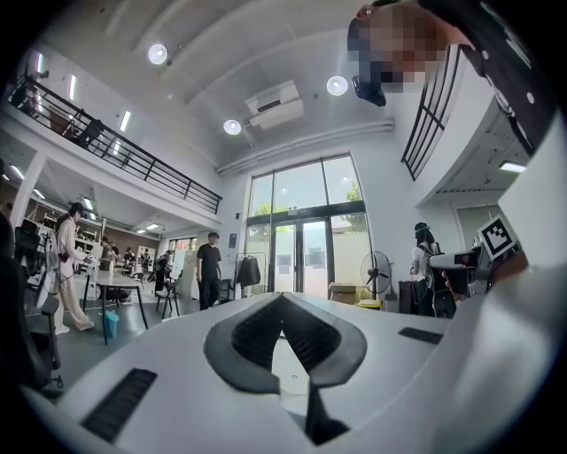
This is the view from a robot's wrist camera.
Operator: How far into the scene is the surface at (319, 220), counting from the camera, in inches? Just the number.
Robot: 128.6
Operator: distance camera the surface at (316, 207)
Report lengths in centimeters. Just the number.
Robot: 332.1
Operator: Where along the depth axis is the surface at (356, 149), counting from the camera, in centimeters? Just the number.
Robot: 309.3
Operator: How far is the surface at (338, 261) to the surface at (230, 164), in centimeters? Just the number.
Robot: 438.2
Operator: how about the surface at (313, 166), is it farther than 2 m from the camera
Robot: Yes
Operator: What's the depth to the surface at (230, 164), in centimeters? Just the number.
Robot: 415.6
